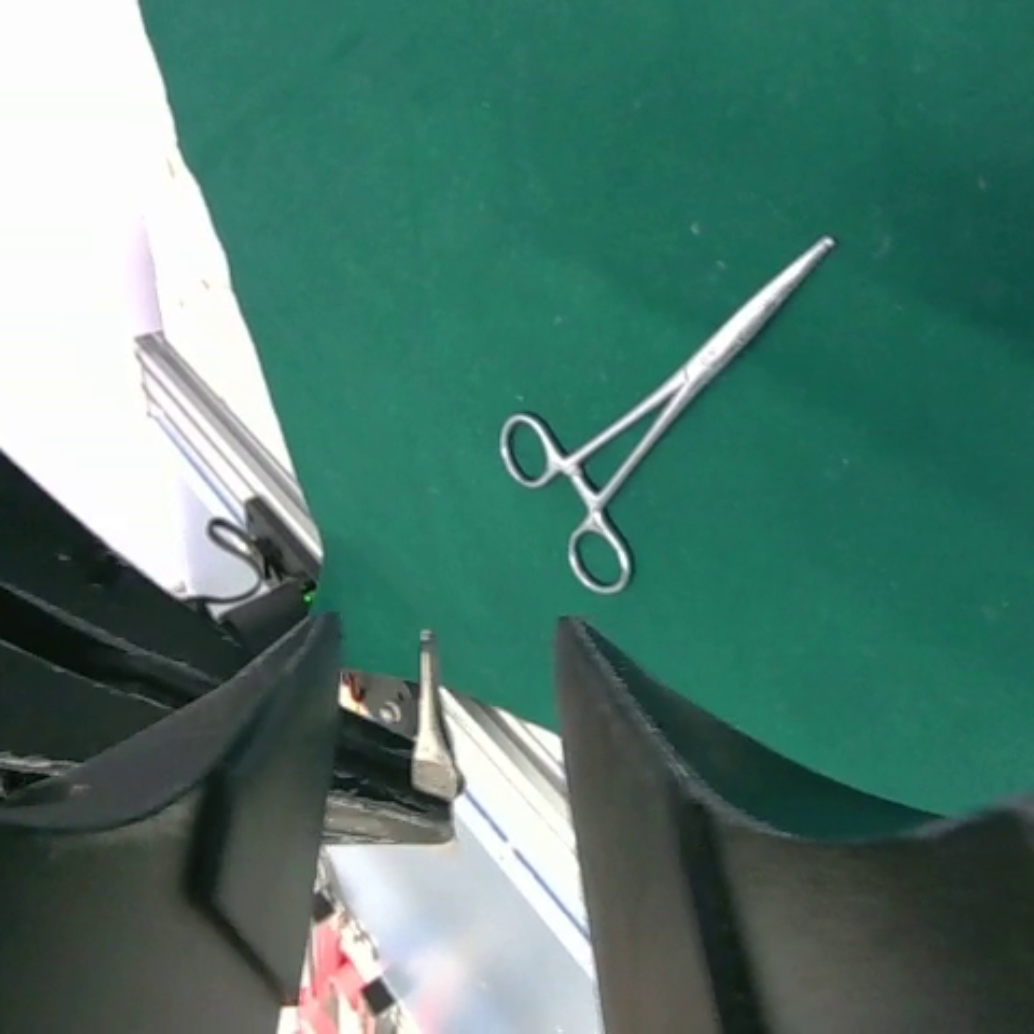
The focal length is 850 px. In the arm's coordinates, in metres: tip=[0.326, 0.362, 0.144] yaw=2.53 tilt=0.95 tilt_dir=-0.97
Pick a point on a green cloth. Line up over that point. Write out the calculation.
Green cloth: at (492, 210)
Where the gripper would land: (850, 431)
Error right in the picture ≈ -0.140 m
Error up in the picture ≈ 0.029 m
Picture right, in the arm's axes = (cos(yaw), sin(yaw)) = (cos(2.53), sin(2.53)) = (-0.819, 0.574)
Picture up, in the arm's axes = (-sin(yaw), cos(yaw)) = (-0.574, -0.819)
Move = error right × picture right + error up × picture up = -0.140 × (-0.819, 0.574) + 0.029 × (-0.574, -0.819) = (0.098, -0.104) m
Goal = tip + move = (0.326, 0.362) + (0.098, -0.104) = (0.424, 0.258) m
Length of the move = √(0.098² + (-0.104)²) = 0.143 m
Already lined up (within 0.02 m)? 0.143 ≥ 0.02, so no
